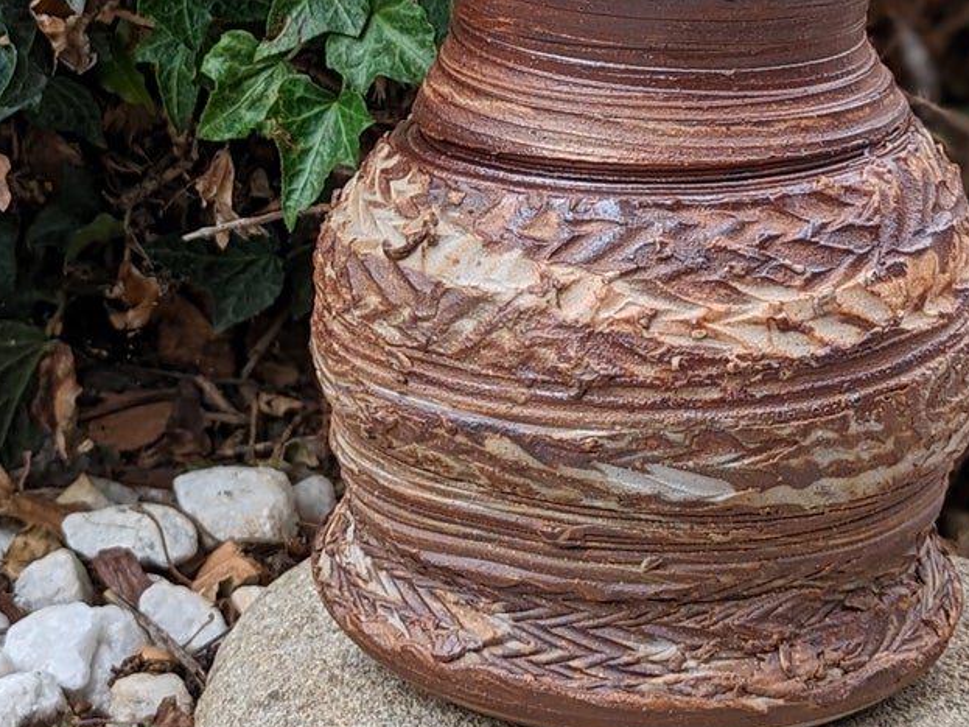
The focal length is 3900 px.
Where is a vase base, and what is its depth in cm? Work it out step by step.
Position in the image: (641, 646)
Edge pixels: (336, 623), (934, 659)
Span in pixels = √((934 - 336)² + (659 - 623)²) = 599 px
Actual span ≈ 12.8 cm
Depth = focal length · actual span / span in pixels = 3900 · 12.8 / 599 = 83.3 cm
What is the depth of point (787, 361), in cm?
81.1
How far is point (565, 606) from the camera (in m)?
0.833
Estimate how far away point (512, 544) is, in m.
0.830
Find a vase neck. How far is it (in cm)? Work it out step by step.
Position in the image: (661, 73)
Edge pixels: (423, 86), (882, 67)
Span in pixels = √((882 - 423)² + (86 - 67)²) = 459 px
Actual span ≈ 9.8 cm
Depth = focal length · actual span / span in pixels = 3900 · 9.8 / 459 = 83.3 cm
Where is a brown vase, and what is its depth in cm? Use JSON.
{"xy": [654, 315], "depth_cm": 81.0}
